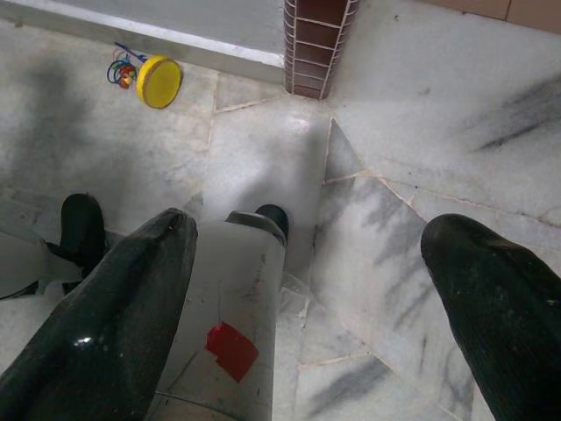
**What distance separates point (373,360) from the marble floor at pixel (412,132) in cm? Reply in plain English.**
The distance of point (373,360) from the marble floor at pixel (412,132) is about 40.2 centimetres.

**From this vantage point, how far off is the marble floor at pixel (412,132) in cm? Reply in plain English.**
The marble floor at pixel (412,132) is at a depth of 61.4 centimetres.

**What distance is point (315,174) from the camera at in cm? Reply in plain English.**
The range from the camera to point (315,174) is 62.1 centimetres.

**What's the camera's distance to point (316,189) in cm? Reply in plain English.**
The scene depth at point (316,189) is 62.2 centimetres.

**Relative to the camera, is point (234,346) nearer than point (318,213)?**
Yep.

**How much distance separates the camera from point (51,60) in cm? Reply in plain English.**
From the viewpoint of this photo, point (51,60) is 63.2 centimetres away.

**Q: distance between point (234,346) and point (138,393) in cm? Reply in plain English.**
Between point (234,346) and point (138,393), the distance is 4.9 centimetres.

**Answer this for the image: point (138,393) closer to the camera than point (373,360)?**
Yep.

